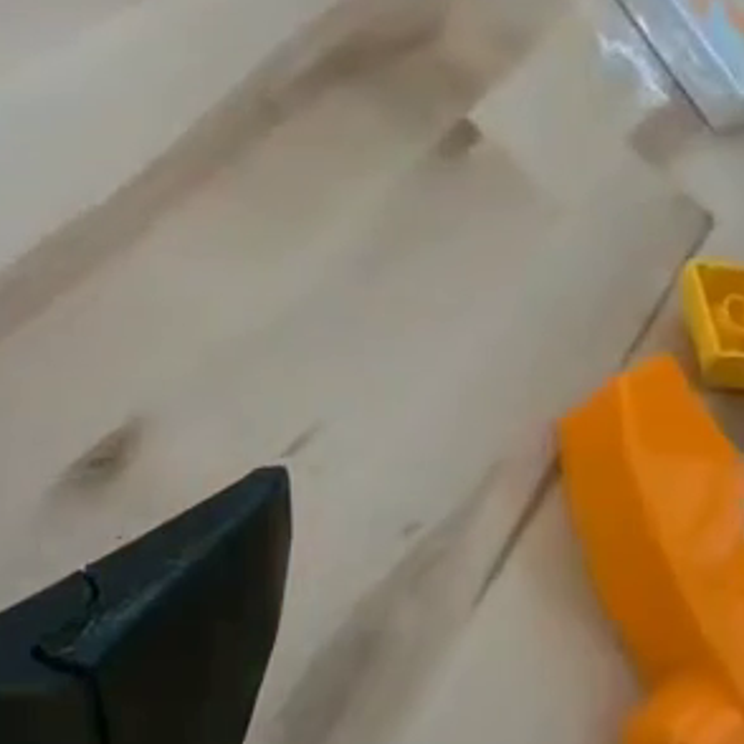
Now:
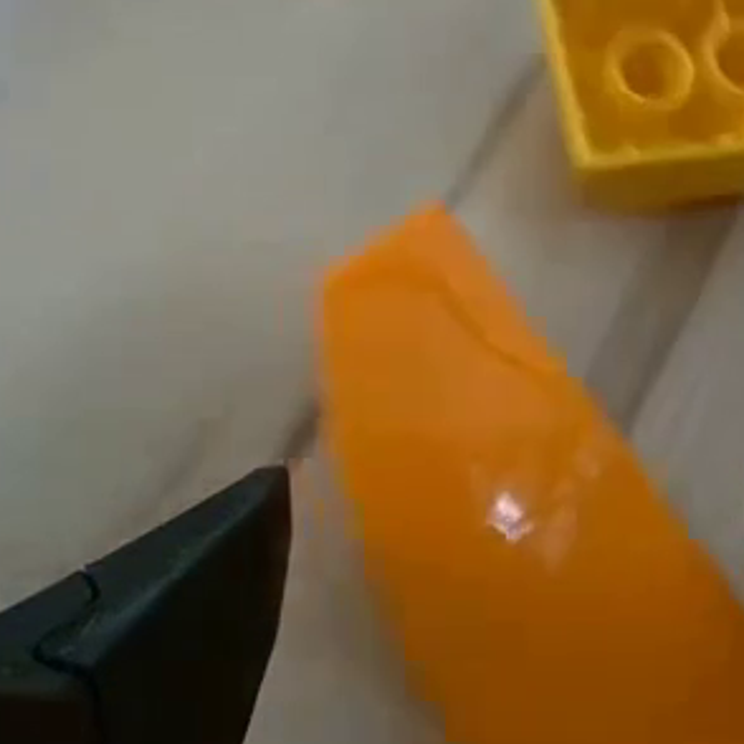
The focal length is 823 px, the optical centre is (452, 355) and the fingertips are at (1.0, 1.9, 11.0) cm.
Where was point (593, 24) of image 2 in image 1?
[713, 285]
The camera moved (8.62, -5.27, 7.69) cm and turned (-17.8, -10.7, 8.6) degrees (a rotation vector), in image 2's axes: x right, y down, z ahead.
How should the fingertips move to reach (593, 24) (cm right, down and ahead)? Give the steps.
In image 1: (713, 285)
Lens distortion: small
Corrected for the turn = (713, 285) rotated by (17.8, 10.7, -8.6) degrees = (892, -67)
Disparity in x = 892 - 593 = 299 px
Pixels from centre = 892 - 452 = 440 px
Depth = (focal length * move right - pixels from centre * move ahead) / disparity = (823 * 8.62 - 440 * 7.69) / 299 = (7094.26 - 3383.6) / 299 = 3710.66 / 299 = 12.4 cm
Right of the camera = (x - centre x) * depth / focal length = (593 - 452) * 12.4 / 823 = 2.1 cm
Down from the camera = (y - centre y) * depth / focal length = (24 - 355) * 12.4 / 823 = -5.0 cm
Offset = (right, down, depth) - fingertips = (2.1, -5.0, 12.4) - (1.0, 1.9, 11.0) = (1.1, -6.9, 1.4) cm
Is that point where the fingertips would close? no
